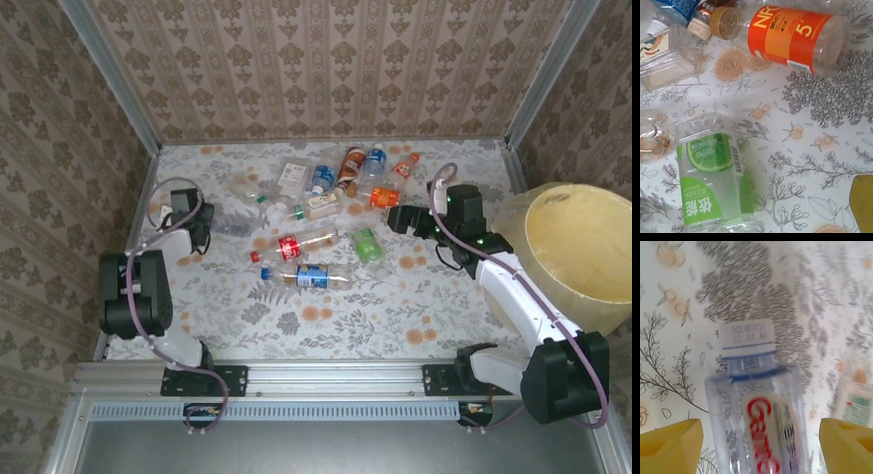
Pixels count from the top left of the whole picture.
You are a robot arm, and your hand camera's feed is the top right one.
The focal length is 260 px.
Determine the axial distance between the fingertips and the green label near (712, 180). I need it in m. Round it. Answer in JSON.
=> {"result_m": 0.10}
